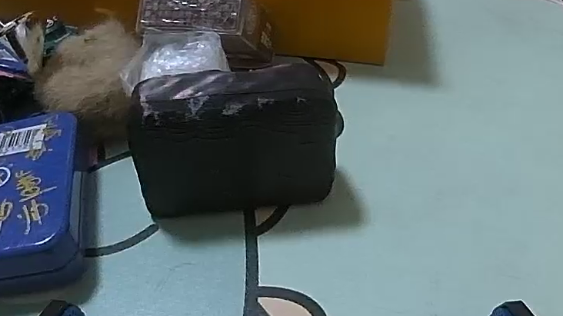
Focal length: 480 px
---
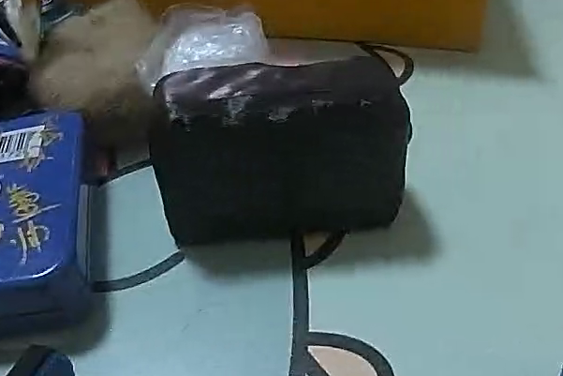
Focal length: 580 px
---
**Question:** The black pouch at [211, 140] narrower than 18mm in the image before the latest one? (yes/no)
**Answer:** no

